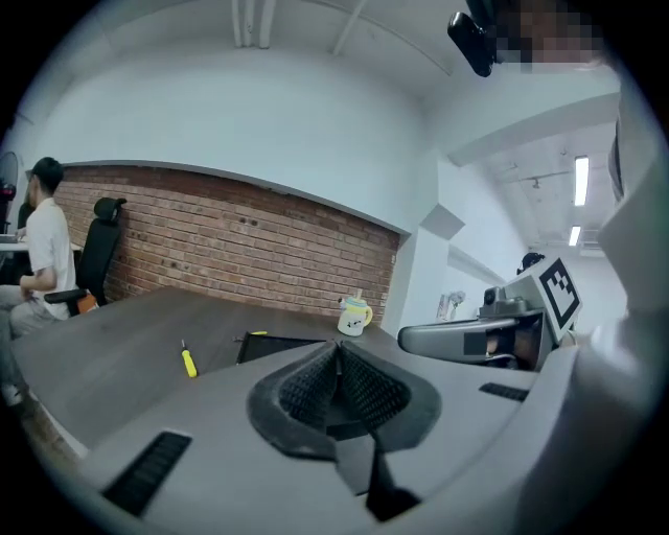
Question: What distance separates the point at 443,248 from the camera?
Answer: Around 44.9 inches

Question: I'd like the distance from the camera to the point at 236,347.
Answer: Around 14.8 inches

Question: The point at 455,351 is it farther from camera than the point at 363,250?
Answer: No

Question: Distance of the point at 236,356 from the lens?
Answer: Around 13.3 inches

Question: Is the distance from the camera to the point at 332,336 greater than the distance to the point at 417,347?
Answer: Yes

Question: What distance is there between the point at 417,347 and the point at 363,250?
Answer: Around 39.7 inches

Question: Calculate the distance from the point at 332,336 to the point at 236,347.
Answer: Around 14.5 inches

Question: Find the distance between the point at 443,248 and the point at 455,351.
Answer: Around 51.9 inches

